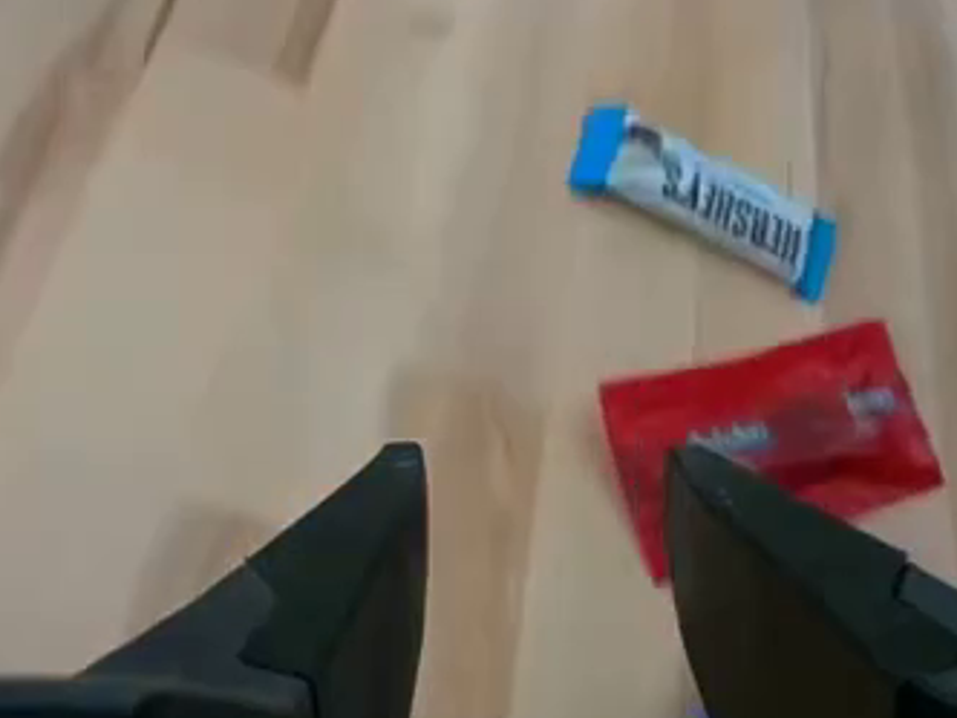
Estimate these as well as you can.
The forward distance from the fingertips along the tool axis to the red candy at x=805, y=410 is 14.8cm.
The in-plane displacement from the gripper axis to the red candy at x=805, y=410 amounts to 8.8cm right and 6.1cm down.
